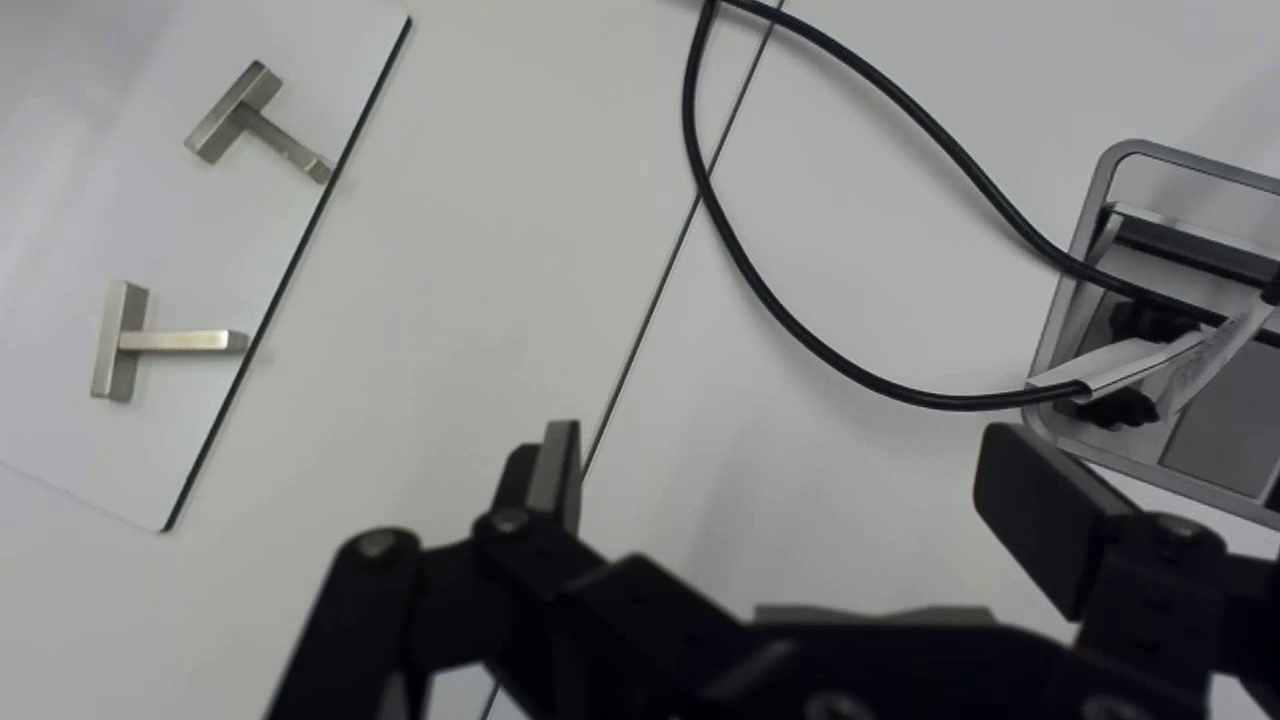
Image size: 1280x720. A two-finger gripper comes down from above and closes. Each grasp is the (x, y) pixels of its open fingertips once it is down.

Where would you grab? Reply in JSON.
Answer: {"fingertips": [[163, 380], [193, 312]]}

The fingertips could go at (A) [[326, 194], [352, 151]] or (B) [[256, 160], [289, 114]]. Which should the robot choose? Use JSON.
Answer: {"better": "B", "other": "slips"}

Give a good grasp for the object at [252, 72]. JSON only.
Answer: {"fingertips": [[257, 164], [300, 120]]}

